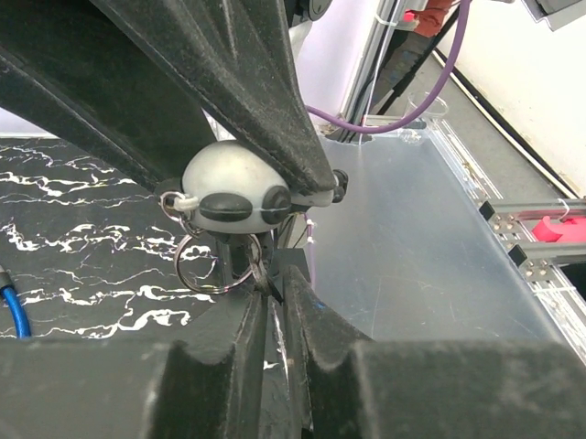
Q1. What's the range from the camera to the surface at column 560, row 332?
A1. 62.4 centimeters

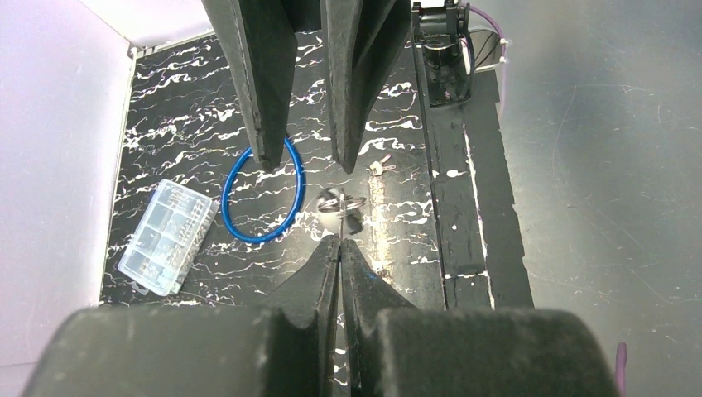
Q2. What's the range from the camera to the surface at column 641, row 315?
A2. 46.2 centimeters

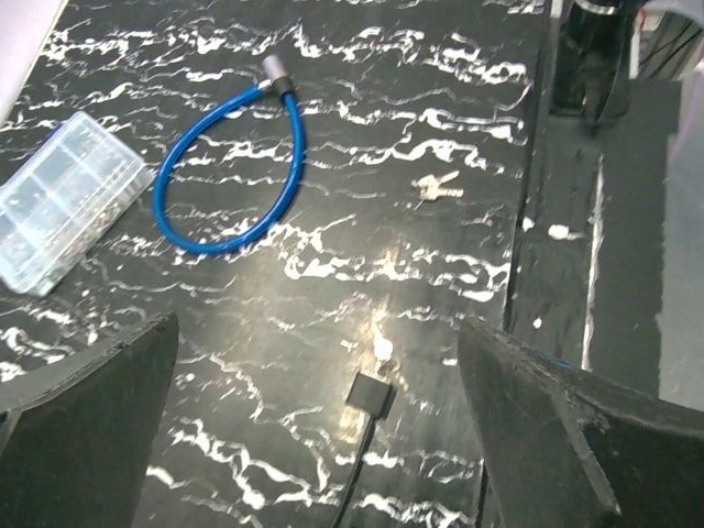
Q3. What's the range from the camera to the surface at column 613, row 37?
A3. 48.0 centimeters

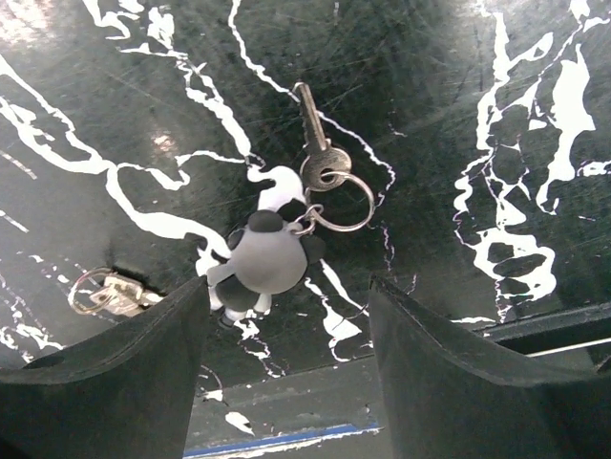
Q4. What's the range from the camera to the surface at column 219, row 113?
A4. 12.3 centimeters

